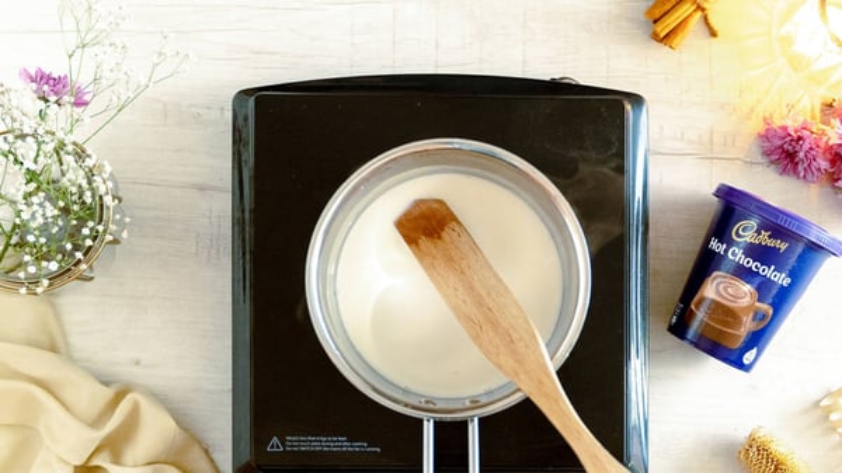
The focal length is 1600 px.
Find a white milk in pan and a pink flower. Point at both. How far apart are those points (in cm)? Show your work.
White milk in pan: at (417, 306), depth ≈ 101.3 cm
Pink flower: at (796, 149), depth ≈ 110.6 cm
Difference across the image ≈ 28.2 cm
Depth difference = 110.6 - 101.3 = 9.3 cm
Distance = sqrt(difference across the image^2 + depth difference^2) = sqrt(28.2^2 + 9.3^2) = 29.7 cm
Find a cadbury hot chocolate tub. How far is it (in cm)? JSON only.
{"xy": [748, 277], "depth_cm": 105.8}
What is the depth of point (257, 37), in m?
1.134
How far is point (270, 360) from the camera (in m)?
1.036
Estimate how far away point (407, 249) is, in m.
1.013
